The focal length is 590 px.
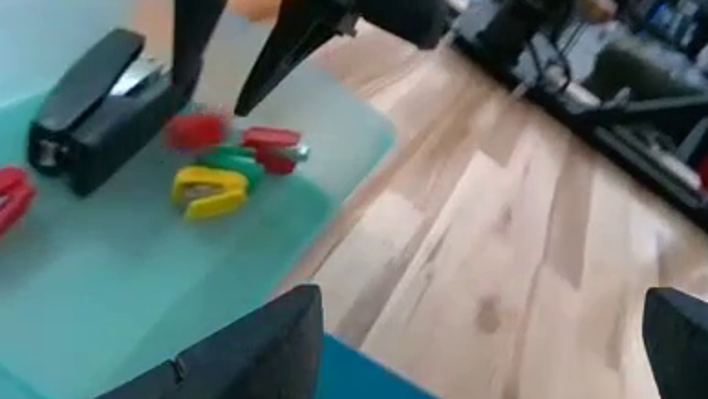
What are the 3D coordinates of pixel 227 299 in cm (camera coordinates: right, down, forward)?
(-6.4, 5.2, 31.4)

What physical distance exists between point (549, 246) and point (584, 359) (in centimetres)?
12.1

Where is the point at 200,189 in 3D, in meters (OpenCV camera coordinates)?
(-0.083, -0.005, 0.340)

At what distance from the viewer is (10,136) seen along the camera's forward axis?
1.067 ft

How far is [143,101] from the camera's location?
0.349 meters

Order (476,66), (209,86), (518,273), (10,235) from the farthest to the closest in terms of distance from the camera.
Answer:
(476,66), (518,273), (209,86), (10,235)

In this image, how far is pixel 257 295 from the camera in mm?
324

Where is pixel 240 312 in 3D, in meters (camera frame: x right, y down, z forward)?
(-0.057, 0.058, 0.312)

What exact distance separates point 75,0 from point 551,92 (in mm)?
575

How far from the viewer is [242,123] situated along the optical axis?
41.7cm

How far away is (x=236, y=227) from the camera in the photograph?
0.352 m

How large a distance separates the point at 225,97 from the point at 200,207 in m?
0.107

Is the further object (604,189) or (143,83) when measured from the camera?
(604,189)

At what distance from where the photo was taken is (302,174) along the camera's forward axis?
0.414 metres

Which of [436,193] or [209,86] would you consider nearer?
[209,86]

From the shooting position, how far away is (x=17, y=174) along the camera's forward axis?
28.8cm

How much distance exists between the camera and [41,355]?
254 millimetres

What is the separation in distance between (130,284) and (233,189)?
80 mm

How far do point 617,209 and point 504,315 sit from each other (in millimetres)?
307

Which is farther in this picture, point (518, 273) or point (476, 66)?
point (476, 66)

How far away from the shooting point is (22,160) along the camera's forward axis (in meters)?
0.319

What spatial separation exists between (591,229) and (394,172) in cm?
23.0

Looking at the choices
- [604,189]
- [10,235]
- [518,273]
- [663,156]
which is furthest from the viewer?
[663,156]
